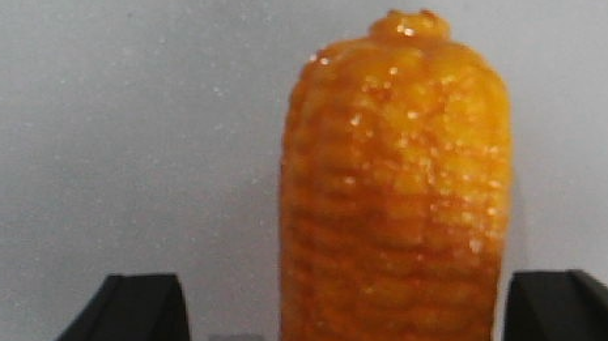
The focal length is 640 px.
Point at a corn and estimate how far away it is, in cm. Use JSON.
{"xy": [396, 145], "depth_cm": 10.7}
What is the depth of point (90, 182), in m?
0.150
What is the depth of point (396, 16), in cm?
12.1
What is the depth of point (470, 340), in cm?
10.8
